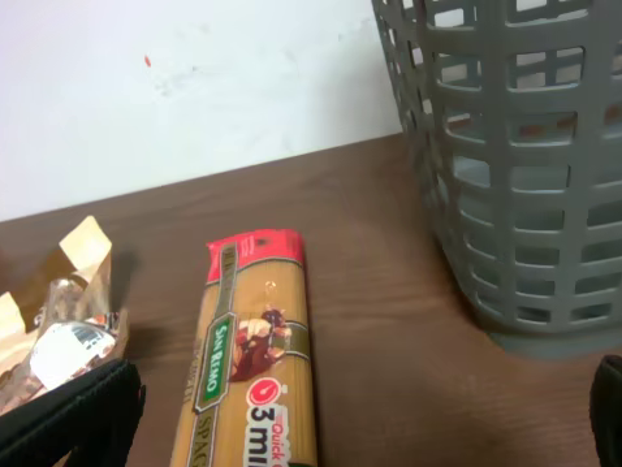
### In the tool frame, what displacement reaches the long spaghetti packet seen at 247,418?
Left: 5.2 centimetres / down: 12.3 centimetres / forward: 9.5 centimetres.

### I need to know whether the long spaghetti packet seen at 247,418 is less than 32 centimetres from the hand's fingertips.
Yes.

